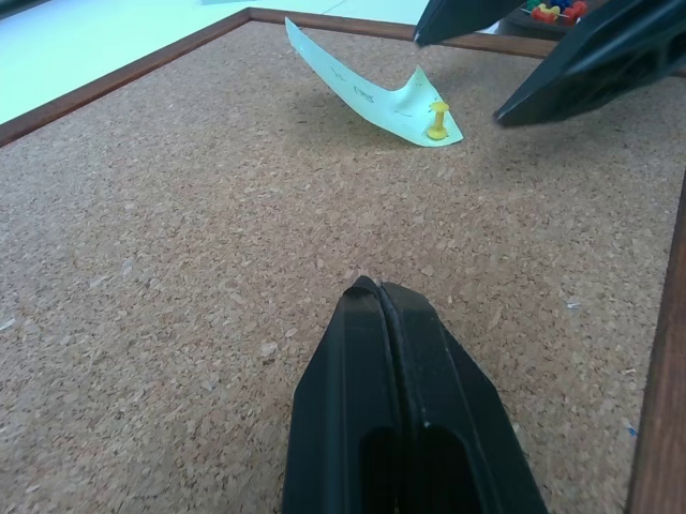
What's the distance from my viewpoint to the spot at pixel (581, 394)? Answer in millimeters. Return JSON.
Answer: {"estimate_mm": 91}
Compute the depth of the spot at pixel (552, 405) in camera coordinates. Answer in millimeters. Return JSON.
Answer: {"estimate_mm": 90}
Check which of the spot at pixel (579, 33) and the spot at pixel (66, 177) is farther from the camera. Return JSON.
Answer: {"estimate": "spot at pixel (66, 177)"}
What distance is the spot at pixel (420, 237) from the camera at? Answer in millimeters. Return JSON.
Answer: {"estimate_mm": 127}
